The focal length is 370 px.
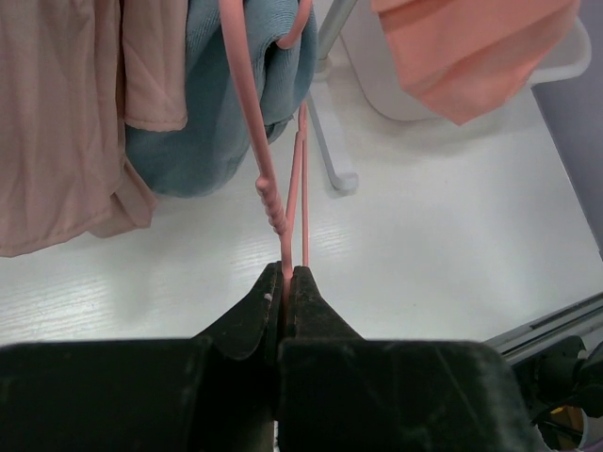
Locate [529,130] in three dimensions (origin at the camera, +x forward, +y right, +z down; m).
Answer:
(0.669, 0.412, -0.185)

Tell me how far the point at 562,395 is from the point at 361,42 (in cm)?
54.8

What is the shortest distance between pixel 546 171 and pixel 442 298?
0.350 metres

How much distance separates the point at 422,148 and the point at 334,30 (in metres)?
0.224

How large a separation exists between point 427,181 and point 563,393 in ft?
1.106

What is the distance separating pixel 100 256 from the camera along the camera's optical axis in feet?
1.243

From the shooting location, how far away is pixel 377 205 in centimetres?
51.1

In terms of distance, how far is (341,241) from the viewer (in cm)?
47.8

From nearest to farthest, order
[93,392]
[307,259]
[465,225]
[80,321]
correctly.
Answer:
[93,392], [80,321], [307,259], [465,225]

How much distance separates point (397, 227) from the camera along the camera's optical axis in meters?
0.513

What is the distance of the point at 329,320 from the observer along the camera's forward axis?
88mm

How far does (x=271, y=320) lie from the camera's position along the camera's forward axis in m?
0.089

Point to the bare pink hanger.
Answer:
[246, 104]

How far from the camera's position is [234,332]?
0.081m

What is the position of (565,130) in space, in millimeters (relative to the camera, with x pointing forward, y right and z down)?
(700, 502, -194)

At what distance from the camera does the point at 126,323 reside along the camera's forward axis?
372 mm

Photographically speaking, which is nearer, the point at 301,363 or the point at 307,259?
the point at 301,363

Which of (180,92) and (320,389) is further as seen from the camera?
(180,92)
